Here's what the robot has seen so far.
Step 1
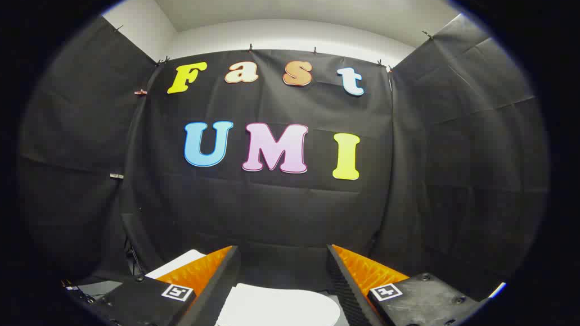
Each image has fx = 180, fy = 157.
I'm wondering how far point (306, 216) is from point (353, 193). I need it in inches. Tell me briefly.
The straight-line distance between point (353, 193) and point (306, 216) is 11.5 inches.

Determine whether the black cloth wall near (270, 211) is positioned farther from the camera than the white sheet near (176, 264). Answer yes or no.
Yes.

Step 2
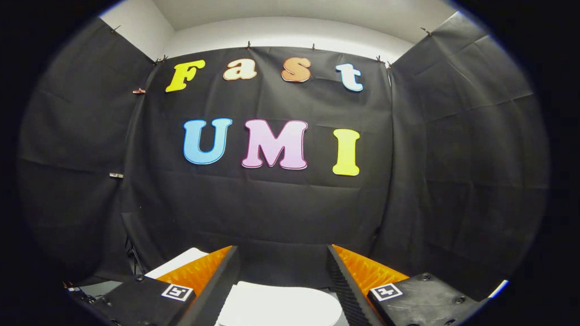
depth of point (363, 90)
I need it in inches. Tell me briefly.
Along the camera's viewing axis, point (363, 90) is 44.2 inches out.

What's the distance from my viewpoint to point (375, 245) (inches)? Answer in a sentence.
As far as I can tell, point (375, 245) is 36.7 inches from the camera.

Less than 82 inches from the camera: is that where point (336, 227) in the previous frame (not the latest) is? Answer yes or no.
Yes.

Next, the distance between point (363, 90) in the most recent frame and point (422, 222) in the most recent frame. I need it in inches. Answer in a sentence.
Measured in 3D, the distance from point (363, 90) in the most recent frame to point (422, 222) in the most recent frame is 40.3 inches.

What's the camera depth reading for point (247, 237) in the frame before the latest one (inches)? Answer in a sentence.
In camera coordinates, point (247, 237) in the frame before the latest one has a depth of 33.9 inches.

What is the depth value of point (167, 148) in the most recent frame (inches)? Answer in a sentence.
Along the camera's viewing axis, point (167, 148) in the most recent frame is 37.3 inches out.

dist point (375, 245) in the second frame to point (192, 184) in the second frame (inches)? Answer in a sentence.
The real-world distance between point (375, 245) in the second frame and point (192, 184) in the second frame is approximately 45.2 inches.

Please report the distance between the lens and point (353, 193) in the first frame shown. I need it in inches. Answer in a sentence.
The range from the camera to point (353, 193) in the first frame shown is 37.3 inches.

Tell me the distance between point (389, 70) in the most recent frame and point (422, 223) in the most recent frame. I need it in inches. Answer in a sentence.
distance from point (389, 70) in the most recent frame to point (422, 223) in the most recent frame is roughly 52.3 inches

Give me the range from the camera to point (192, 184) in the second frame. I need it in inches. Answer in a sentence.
The estimated depth of point (192, 184) in the second frame from the camera is 35.8 inches.

